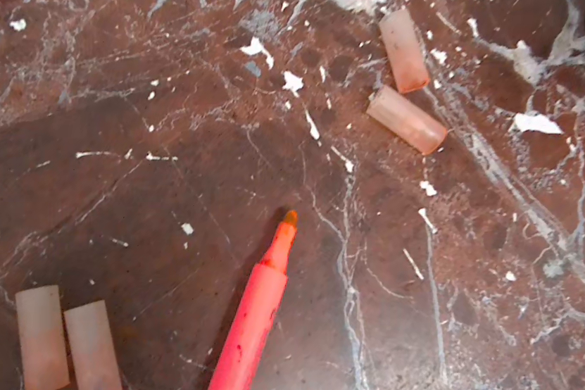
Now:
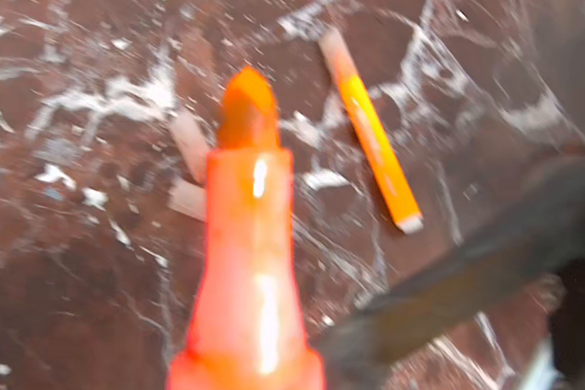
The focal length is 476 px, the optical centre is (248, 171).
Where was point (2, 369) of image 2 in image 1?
[187, 228]
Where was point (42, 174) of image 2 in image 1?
[244, 45]
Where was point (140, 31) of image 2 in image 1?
out of view
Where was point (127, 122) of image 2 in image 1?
[335, 8]
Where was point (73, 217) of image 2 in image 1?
[269, 98]
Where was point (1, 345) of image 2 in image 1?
[188, 205]
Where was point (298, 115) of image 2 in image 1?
[520, 44]
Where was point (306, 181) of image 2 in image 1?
[515, 121]
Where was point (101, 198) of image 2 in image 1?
[298, 84]
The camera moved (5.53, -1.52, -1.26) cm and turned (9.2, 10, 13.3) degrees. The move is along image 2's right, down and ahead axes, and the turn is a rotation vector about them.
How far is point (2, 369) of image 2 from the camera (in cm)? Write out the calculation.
Match in image 1: (187, 228)
Lens distortion: small, but non-square pixels can throw off triangulation
Depth ≈ 20.6 cm
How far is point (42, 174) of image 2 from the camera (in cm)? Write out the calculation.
Match in image 1: (244, 45)
Lens distortion: small, but non-square pixels can throw off triangulation
Depth ≈ 24.5 cm
